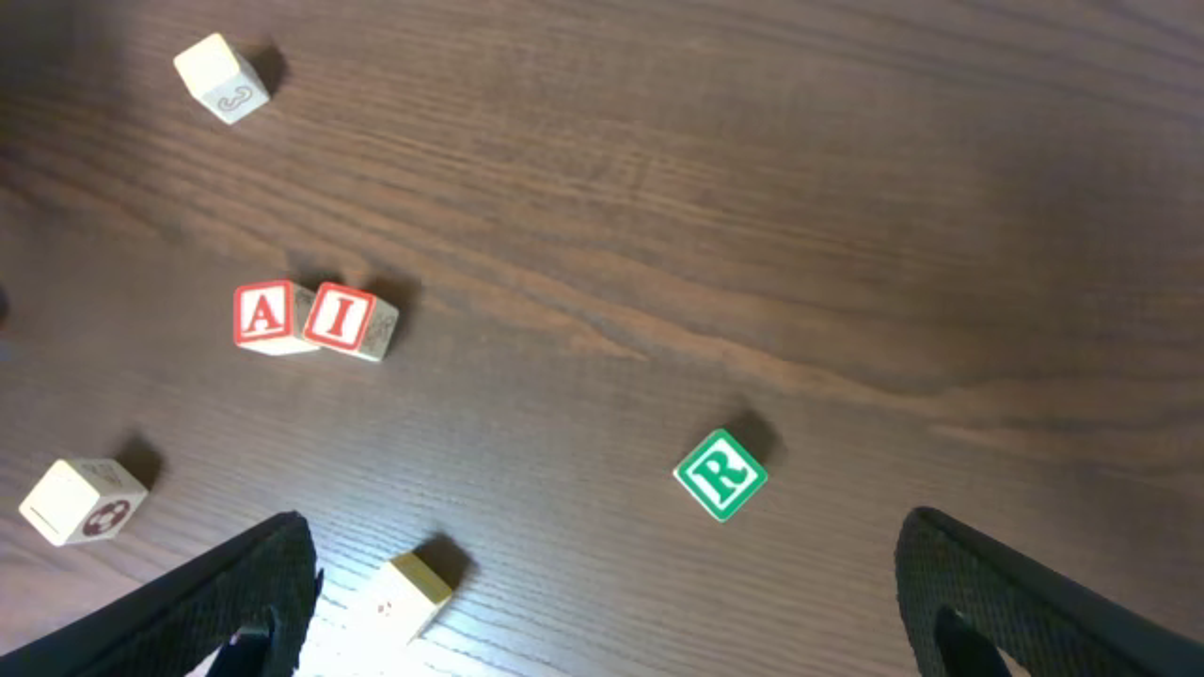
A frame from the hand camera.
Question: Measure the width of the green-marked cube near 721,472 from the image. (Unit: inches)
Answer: approximately 1.2in

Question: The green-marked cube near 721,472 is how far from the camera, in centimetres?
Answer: approximately 26.7cm

